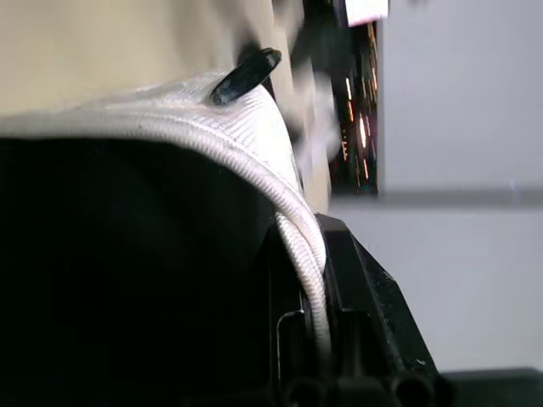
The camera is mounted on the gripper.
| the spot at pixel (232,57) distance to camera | 31.2 cm |
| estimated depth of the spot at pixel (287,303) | 6.0 cm |
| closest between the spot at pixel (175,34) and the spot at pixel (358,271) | The spot at pixel (358,271) |
